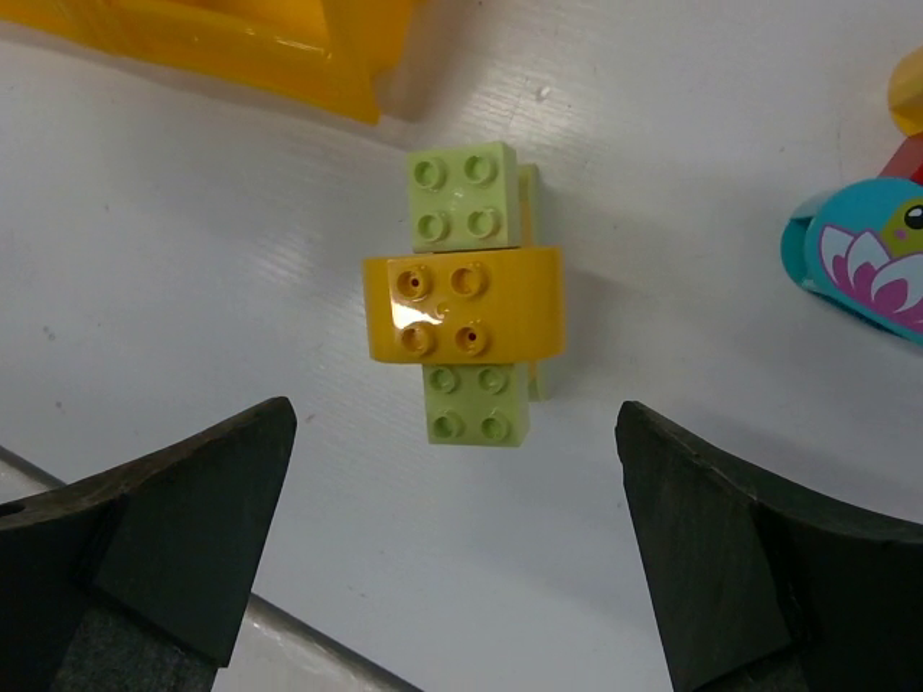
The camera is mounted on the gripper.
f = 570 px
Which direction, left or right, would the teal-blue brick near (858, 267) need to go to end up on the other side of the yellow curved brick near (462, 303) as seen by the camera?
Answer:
left
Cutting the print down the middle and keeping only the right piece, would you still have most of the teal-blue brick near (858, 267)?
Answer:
yes
